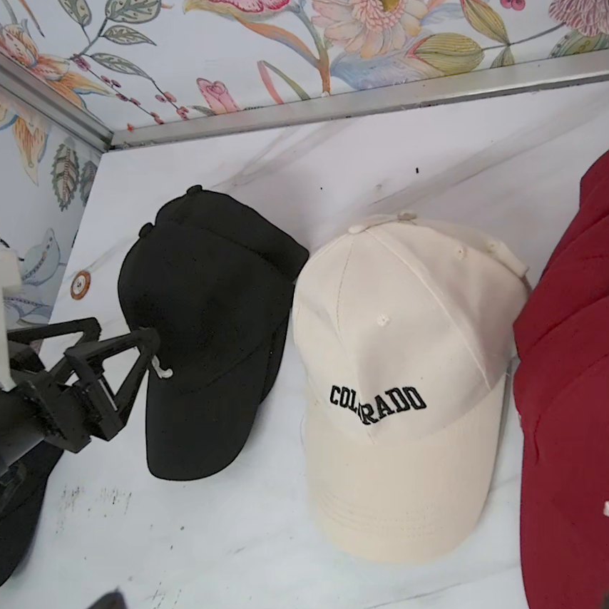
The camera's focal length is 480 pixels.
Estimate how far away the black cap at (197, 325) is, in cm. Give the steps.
True span ~ 26.4 cm
Edge pixels: (159, 476), (231, 197)
Apparent span = sqrt((231 - 159)**2 + (476 - 197)**2) = 288 px
Distance from the camera = focal length * true span / apparent span = 480 * 26.4 / 288 = 44.0 cm
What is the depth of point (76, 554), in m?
0.549
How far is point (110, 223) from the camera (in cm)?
67.4
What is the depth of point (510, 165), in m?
0.403
